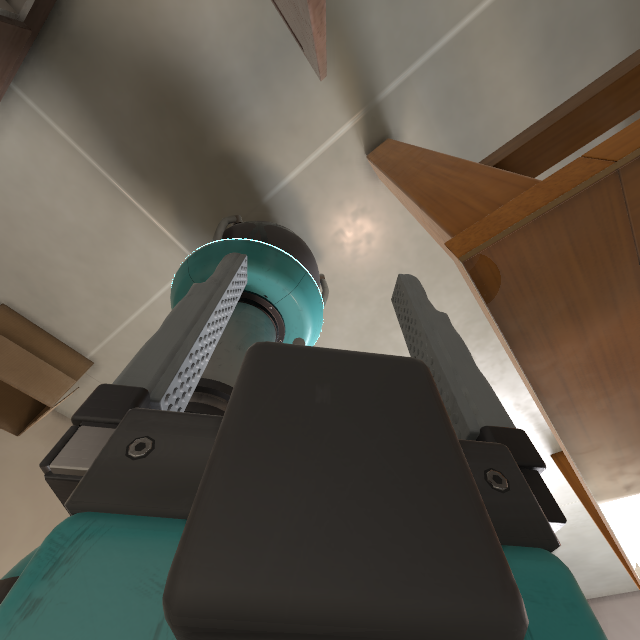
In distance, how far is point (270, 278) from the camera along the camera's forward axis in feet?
2.040

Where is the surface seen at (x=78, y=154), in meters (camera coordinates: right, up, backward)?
(-0.682, 0.467, -0.858)

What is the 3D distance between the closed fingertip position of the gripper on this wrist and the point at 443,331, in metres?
0.073

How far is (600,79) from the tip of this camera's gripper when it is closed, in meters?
0.362

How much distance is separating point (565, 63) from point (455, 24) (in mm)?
288

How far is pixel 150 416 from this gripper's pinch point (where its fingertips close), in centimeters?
12.0

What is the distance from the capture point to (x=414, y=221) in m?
0.941

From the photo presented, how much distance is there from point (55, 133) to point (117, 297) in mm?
512

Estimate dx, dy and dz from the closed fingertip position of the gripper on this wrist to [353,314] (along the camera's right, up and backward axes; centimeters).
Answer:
(12.4, -0.3, -96.4)

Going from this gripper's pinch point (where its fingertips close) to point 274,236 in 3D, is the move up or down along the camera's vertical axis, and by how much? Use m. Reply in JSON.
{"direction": "up", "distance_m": 0.183}

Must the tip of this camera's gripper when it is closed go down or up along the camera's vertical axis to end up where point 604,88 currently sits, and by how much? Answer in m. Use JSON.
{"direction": "up", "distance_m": 0.187}

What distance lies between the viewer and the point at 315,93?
77.2cm

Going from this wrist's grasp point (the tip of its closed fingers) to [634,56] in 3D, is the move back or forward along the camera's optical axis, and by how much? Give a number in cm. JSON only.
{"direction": "forward", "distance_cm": 11.4}

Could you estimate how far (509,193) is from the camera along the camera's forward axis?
0.814 feet

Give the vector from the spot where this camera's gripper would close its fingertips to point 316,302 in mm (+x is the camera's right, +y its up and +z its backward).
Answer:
(-9, 16, -521)

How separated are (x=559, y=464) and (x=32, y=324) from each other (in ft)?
8.006

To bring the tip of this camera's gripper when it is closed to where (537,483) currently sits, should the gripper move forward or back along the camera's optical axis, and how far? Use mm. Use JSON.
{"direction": "back", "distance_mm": 96}

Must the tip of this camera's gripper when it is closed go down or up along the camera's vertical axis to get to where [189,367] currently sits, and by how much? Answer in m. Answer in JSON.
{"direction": "down", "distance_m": 0.038}

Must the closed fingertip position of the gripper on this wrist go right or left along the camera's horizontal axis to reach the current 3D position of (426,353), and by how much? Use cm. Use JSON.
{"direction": "right", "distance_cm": 3.9}

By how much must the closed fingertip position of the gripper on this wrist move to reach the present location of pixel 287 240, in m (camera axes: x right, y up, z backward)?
(-0.083, 0.177, -0.599)
